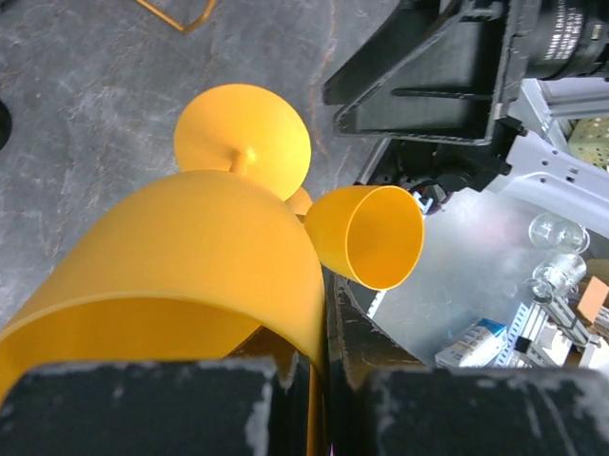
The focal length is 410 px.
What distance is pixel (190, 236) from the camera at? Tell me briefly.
Pixel (190, 236) is at a depth of 9.3 cm.

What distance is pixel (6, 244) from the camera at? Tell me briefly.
Pixel (6, 244) is at a depth of 33.2 cm.

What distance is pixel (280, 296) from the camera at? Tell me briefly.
Pixel (280, 296) is at a depth of 8.9 cm.

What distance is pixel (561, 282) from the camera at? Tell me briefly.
Pixel (561, 282) is at a depth of 74.9 cm.

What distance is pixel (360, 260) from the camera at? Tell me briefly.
Pixel (360, 260) is at a depth of 35.9 cm.

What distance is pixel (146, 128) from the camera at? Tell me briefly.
Pixel (146, 128) is at a depth of 37.3 cm.

